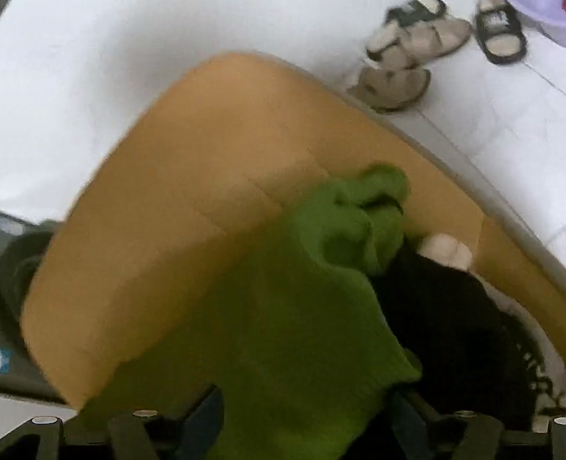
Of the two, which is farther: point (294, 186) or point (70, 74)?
point (70, 74)

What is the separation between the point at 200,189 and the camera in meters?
0.372

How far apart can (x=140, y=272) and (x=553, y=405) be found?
34.2cm

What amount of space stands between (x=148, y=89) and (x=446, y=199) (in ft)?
4.007

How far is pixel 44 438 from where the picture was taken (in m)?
0.075

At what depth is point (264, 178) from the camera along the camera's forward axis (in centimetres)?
36.4

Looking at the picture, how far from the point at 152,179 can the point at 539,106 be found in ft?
3.455

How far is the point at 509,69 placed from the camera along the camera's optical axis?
3.726 ft

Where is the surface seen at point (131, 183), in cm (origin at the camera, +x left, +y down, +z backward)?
(12.9, -4.1, -38.4)

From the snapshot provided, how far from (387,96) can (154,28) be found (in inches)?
28.33

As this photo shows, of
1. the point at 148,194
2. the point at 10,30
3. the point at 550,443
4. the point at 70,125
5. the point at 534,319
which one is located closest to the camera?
the point at 550,443

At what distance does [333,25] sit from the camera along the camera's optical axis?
1.434 meters

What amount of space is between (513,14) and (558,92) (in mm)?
295

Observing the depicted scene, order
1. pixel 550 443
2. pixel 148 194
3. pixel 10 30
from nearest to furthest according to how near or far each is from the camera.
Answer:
pixel 550 443 → pixel 148 194 → pixel 10 30

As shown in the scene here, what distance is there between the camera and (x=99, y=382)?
435mm

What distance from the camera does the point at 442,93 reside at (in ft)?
4.122

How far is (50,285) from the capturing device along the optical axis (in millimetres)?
427

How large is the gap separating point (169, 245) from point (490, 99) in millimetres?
1070

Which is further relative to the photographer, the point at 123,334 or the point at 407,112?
the point at 407,112

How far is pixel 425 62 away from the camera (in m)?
1.333

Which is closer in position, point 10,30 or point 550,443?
point 550,443

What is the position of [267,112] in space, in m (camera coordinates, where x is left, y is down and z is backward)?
(0.013, -0.093, -0.363)

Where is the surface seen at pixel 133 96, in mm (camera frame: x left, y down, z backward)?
(464, -421, -1364)
